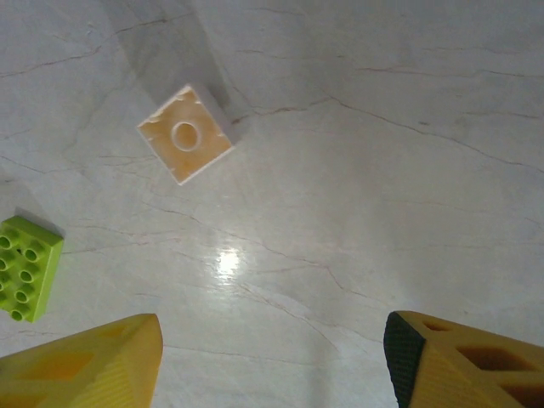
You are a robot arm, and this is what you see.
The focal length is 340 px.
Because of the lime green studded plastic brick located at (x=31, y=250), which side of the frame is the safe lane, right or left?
Right.
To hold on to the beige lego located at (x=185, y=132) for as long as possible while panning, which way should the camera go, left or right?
Left.
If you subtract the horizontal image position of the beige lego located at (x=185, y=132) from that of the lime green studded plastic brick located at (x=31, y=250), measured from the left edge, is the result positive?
No.
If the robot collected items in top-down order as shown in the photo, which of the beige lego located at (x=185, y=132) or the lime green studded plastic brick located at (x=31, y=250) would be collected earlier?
The beige lego.
